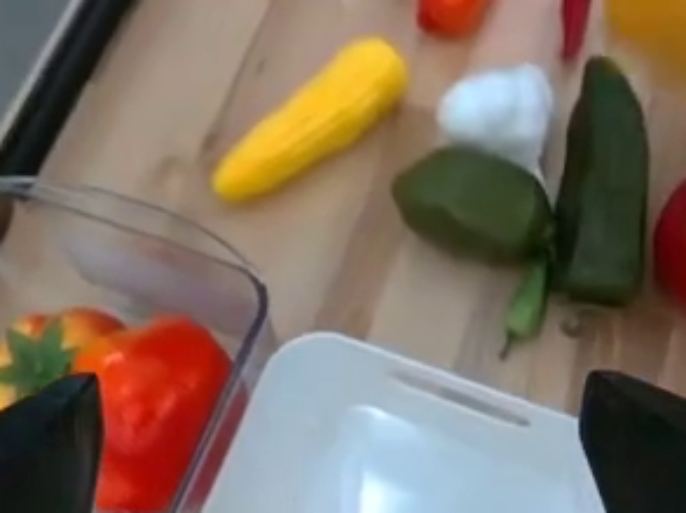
How far away from the viewer does the yellow squash at x=345, y=99 sit in cm? Approx. 39.2 cm.
How far away from the viewer does the smooth white plastic tray sit in cm? Approx. 33.7 cm.
Determine whether the yellow squash at x=345, y=99 is wider than 8 cm. Return a boolean. False
How long is the yellow squash at x=345, y=99 in cm? Approx. 11.6 cm.
